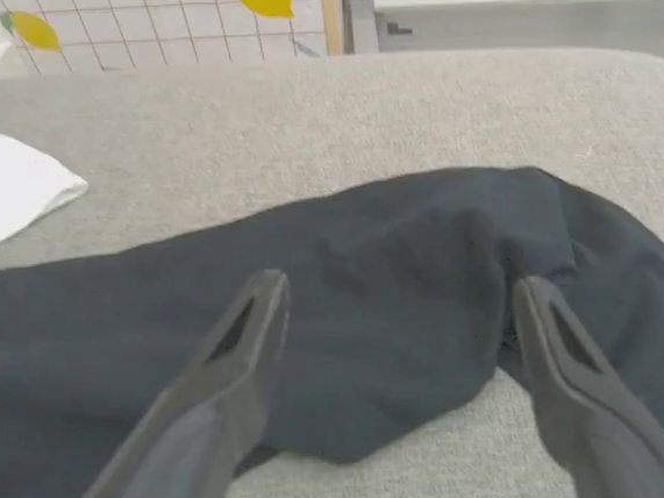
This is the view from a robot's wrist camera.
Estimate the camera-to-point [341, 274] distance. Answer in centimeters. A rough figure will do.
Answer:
Roughly 23 cm.
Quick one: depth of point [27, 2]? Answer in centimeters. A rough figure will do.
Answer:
Roughly 75 cm.
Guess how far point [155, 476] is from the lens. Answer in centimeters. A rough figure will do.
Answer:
Roughly 7 cm.
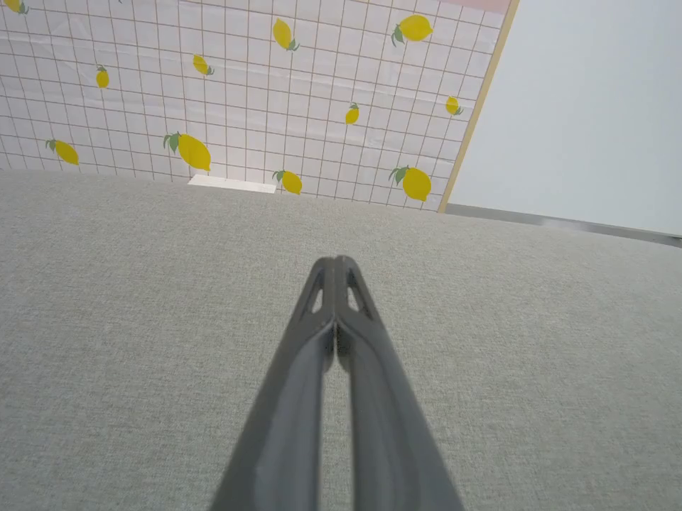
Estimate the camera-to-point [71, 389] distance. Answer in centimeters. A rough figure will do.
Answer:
Roughly 18 cm.
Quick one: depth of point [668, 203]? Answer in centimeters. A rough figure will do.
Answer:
Roughly 113 cm.
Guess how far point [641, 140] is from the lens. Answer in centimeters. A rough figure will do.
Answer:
Roughly 101 cm.
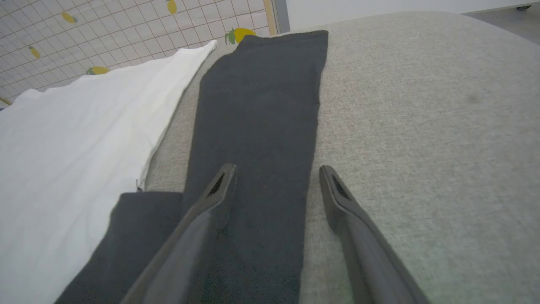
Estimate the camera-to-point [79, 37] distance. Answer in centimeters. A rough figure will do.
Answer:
Roughly 65 cm.
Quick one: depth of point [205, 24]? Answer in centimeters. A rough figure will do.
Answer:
Roughly 63 cm.
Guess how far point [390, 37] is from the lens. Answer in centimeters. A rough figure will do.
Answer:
Roughly 20 cm.
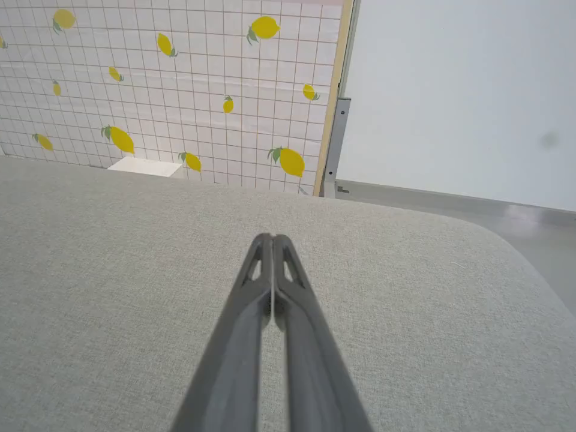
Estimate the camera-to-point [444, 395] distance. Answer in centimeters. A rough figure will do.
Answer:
Roughly 23 cm.
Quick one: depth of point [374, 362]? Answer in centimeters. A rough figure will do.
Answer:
Roughly 24 cm.
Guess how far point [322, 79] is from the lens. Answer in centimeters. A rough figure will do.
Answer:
Roughly 73 cm.
